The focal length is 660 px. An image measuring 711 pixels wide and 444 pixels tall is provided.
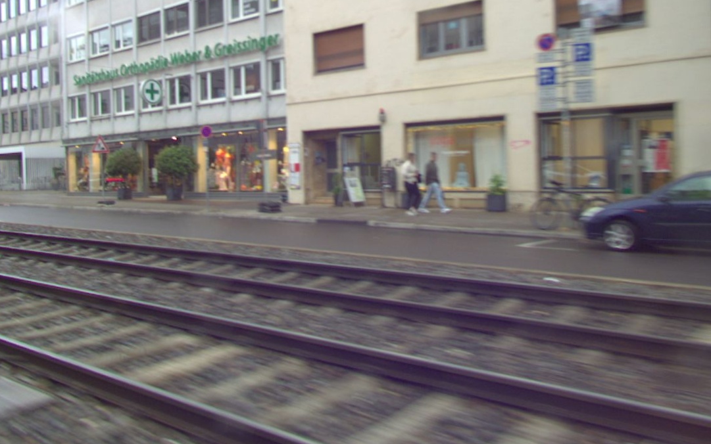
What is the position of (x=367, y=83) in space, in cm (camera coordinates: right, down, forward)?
(39, -453, 2190)

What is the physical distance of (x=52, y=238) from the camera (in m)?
15.4

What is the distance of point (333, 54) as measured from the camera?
2293 cm

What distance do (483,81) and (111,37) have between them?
22.8 meters

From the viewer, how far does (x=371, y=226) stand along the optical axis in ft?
58.4

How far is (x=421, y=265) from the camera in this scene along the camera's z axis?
969 centimetres

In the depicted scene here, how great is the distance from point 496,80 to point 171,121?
690 inches

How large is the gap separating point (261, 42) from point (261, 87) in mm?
1823

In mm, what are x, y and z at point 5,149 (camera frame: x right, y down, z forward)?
(-31747, -6348, 57166)

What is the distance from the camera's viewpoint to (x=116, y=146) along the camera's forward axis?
33044mm

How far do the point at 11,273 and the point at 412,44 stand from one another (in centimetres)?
1446

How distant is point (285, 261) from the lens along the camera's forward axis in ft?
35.1

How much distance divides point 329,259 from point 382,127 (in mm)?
11707

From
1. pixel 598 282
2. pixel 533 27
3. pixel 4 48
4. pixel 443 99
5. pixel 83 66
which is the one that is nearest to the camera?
pixel 598 282

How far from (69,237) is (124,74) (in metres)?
20.0

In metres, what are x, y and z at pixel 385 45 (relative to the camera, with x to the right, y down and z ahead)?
(0.98, -5.66, 21.38)

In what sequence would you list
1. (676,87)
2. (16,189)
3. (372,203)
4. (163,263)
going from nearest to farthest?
1. (163,263)
2. (676,87)
3. (372,203)
4. (16,189)

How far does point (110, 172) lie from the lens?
31.4m

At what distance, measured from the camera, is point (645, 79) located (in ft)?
55.4

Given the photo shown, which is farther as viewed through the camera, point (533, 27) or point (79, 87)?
point (79, 87)

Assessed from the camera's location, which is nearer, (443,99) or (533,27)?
(533,27)

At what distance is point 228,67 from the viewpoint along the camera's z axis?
28243 millimetres

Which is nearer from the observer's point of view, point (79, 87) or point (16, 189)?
point (79, 87)
